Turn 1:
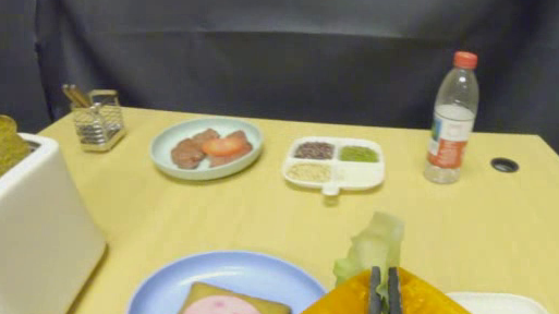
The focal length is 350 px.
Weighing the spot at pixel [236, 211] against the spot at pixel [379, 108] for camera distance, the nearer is the spot at pixel [236, 211].
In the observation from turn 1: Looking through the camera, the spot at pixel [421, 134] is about 71.0 cm away.
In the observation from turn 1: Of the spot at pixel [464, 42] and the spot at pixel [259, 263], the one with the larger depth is the spot at pixel [464, 42].
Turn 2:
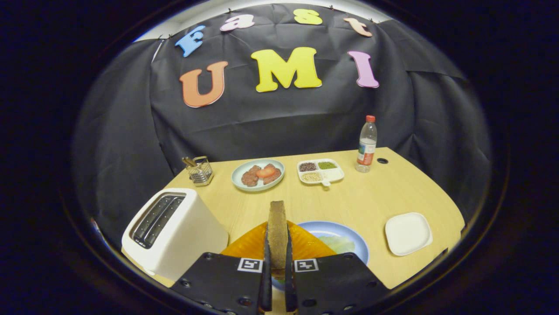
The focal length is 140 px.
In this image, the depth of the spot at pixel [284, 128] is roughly 74.1 cm.
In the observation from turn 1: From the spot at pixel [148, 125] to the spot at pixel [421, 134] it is 61.3 cm.
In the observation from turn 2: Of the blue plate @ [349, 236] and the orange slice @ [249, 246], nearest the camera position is the orange slice.
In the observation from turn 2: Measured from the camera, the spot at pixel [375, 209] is 30.8 cm away.
